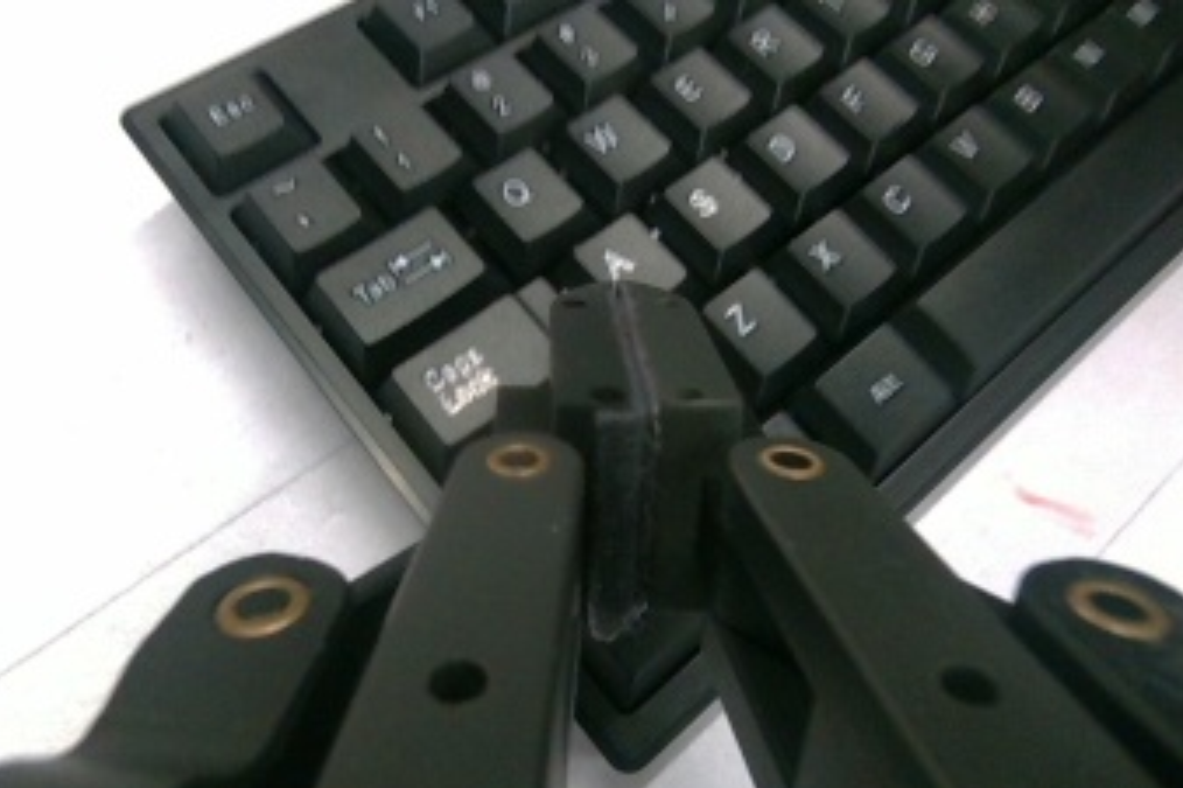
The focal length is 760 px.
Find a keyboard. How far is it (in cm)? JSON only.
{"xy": [908, 176], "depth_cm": 12.7}
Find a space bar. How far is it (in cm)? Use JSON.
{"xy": [999, 295], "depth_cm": 12.2}
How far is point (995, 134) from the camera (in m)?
0.133
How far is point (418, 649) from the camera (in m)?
0.050
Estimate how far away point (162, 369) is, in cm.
12.5
